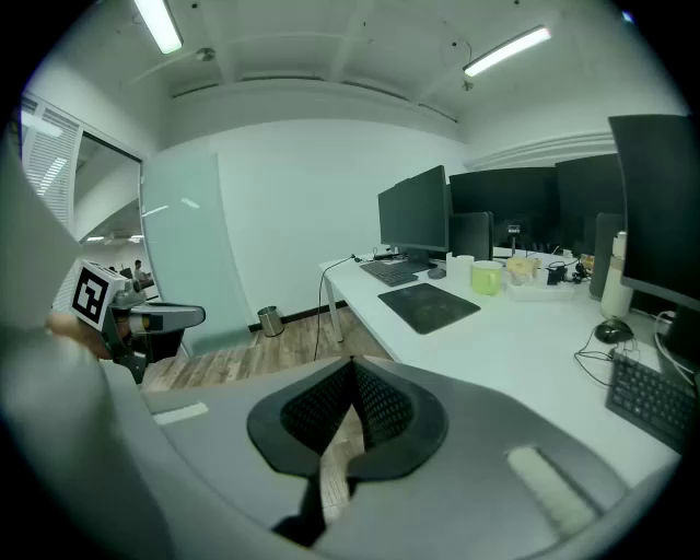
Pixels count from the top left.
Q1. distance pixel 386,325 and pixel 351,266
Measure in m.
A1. 0.720

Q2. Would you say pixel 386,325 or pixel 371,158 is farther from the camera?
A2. pixel 371,158

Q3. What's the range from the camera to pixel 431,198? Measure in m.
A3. 0.566

